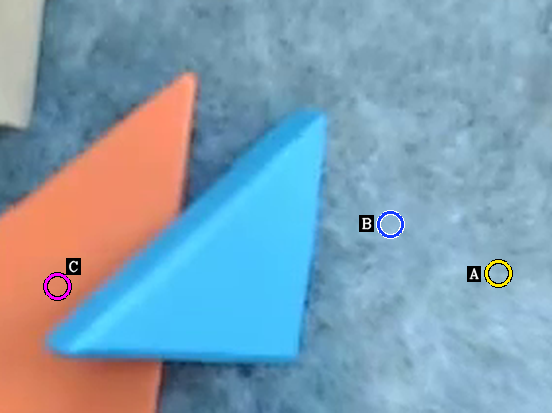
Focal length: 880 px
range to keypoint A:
5.0 in
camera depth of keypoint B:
5.0 in
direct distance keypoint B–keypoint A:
0.7 in
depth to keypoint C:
4.5 in
